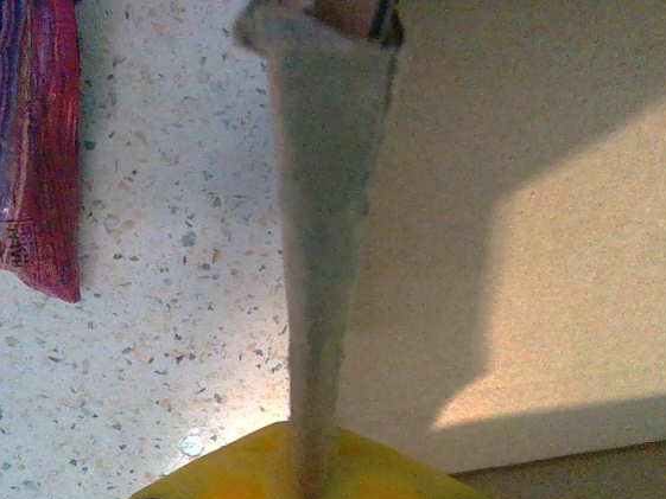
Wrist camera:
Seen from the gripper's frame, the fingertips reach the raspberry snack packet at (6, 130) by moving 7.0 centimetres to the left, 5.6 centimetres up and 4.1 centimetres forward.
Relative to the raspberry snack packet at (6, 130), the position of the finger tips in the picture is lower.
